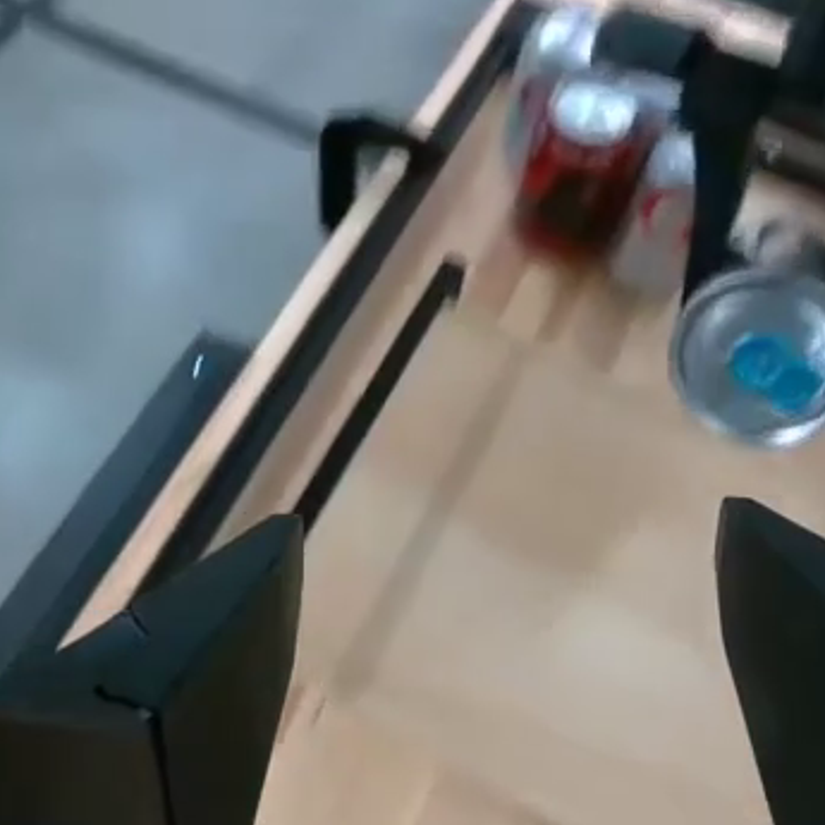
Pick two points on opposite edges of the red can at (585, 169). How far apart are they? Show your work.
Real size ~ 7.7 cm
Edge pixels: (529, 149), (637, 188)
Apparent size = sqrt((637 - 529)**2 + (188 - 149)**2) = 115 px
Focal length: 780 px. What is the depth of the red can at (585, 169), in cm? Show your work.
Depth = focal length * real size / apparent size = 780 * 7.7 / 115 = 52.2 cm
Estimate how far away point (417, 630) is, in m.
0.326
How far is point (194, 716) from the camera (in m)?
0.065
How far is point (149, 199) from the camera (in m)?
1.662
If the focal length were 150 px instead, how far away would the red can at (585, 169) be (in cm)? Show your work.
Depth = focal length * real size / apparent size = 150 * 7.7 / 115 = 10.0 cm
